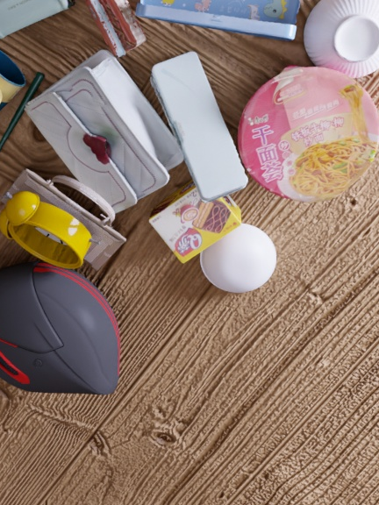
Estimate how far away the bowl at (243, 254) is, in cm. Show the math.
Edges: (210, 282), (271, 239)
True size ≈ 10.8 cm
Size in the image = sqrt((271 - 210)^2 + (282 - 239)^2) = 75 px
Focal length ≈ 810 px
Depth = focal length * true size / size in the image = 810 * 10.8 / 75 = 116.6 cm
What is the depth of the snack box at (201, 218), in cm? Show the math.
Edges: (166, 245), (228, 195)
True size ≈ 11.3 cm
Size in the image = sqrt((228 - 166)^2 + (245 - 195)^2) = 80 px
Depth = focal length * true size / size in the image = 810 * 11.3 / 80 = 114.4 cm
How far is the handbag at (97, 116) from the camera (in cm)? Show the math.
Edges: (65, 75), (151, 193)
True size ≈ 20.1 cm
Size in the image = sqrt((151 - 65)^2 + (193 - 75)^2) = 146 px
Depth = focal length * true size / size in the image = 810 * 20.1 / 146 = 111.5 cm
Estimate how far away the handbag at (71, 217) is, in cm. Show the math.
Edges: (11, 185), (111, 256)
True size ≈ 16.8 cm
Size in the image = sqrt((111 - 11)^2 + (256 - 185)^2) = 123 px
Depth = focal length * true size / size in the image = 810 * 16.8 / 123 = 110.6 cm
